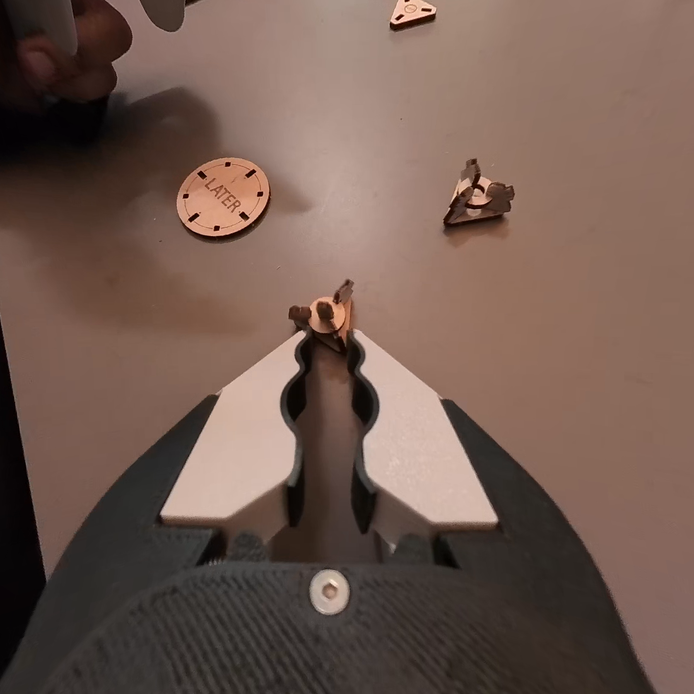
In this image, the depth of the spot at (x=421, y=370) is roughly 15 centimeters.
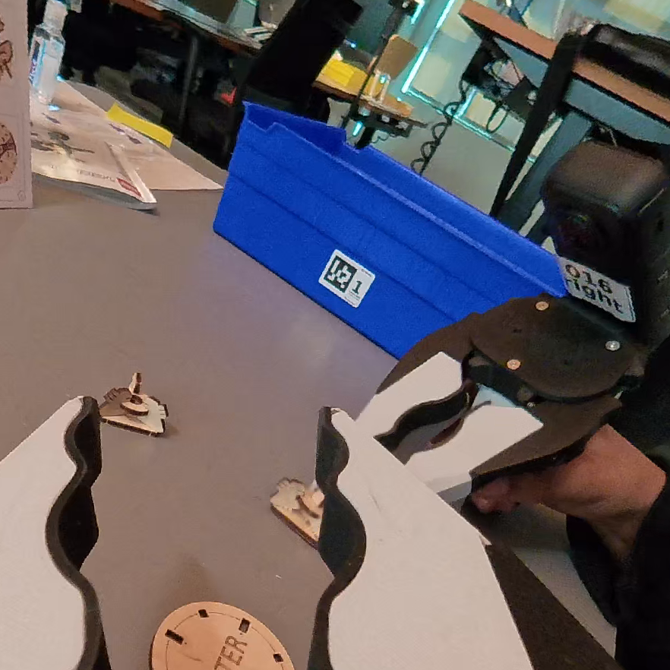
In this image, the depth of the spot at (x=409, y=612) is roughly 8 centimeters.
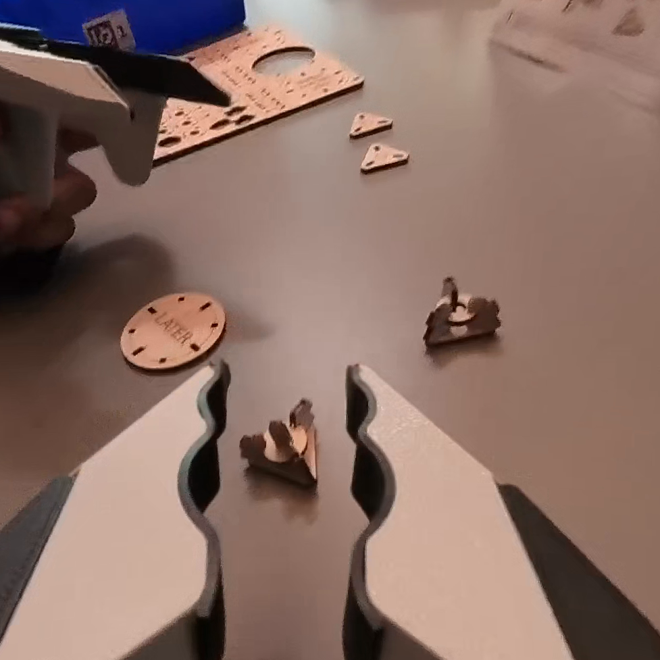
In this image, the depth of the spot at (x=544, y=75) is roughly 41 centimeters.
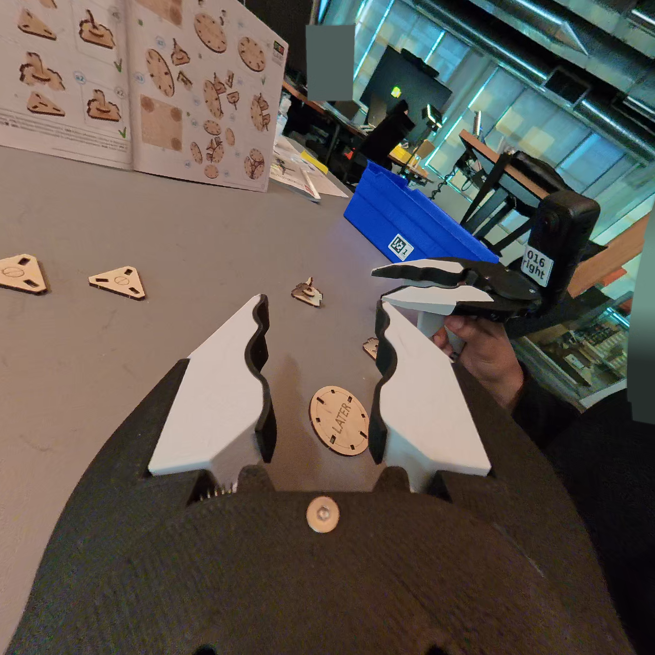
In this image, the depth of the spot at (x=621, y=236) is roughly 206 centimeters.
